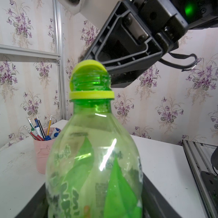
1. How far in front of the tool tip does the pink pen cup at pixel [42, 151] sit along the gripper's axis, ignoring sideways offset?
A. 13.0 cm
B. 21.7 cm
B
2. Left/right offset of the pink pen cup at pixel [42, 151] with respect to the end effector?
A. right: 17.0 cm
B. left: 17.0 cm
B
